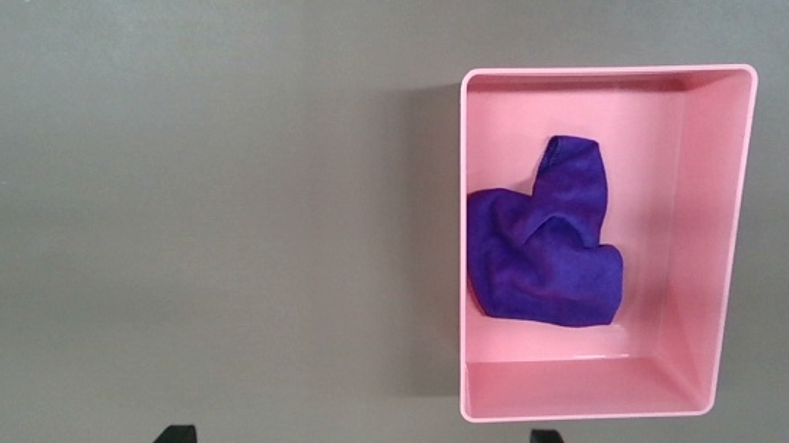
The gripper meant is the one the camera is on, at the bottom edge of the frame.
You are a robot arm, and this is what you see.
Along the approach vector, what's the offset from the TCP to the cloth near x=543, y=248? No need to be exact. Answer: Close to 39 cm.
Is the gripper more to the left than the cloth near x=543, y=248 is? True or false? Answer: true
